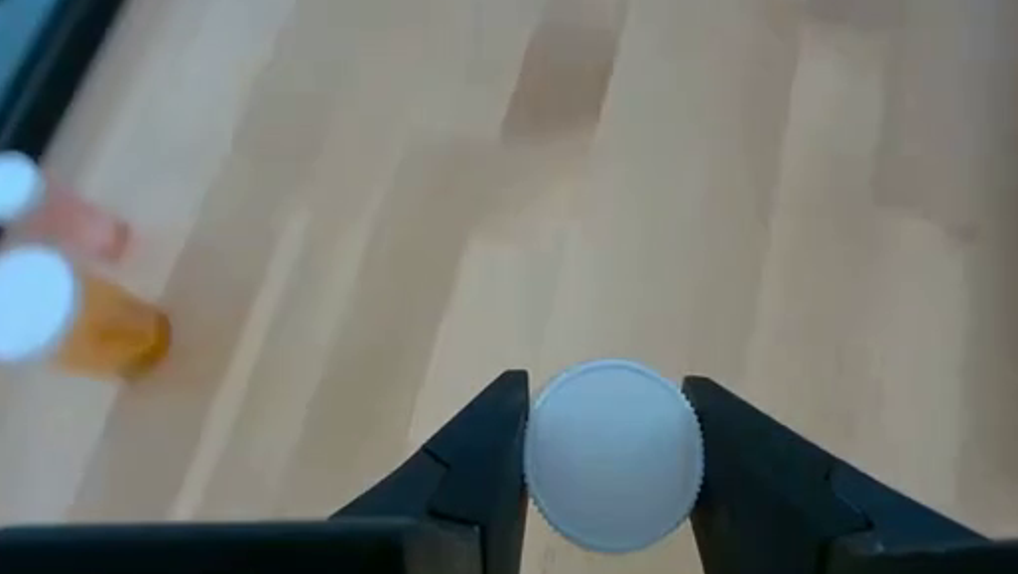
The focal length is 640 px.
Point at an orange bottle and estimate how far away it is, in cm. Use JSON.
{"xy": [82, 320], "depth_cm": 25.4}
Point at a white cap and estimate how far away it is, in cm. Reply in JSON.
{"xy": [608, 459], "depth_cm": 8.9}
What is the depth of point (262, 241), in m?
0.323
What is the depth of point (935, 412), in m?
0.277
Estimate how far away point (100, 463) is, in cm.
29.4
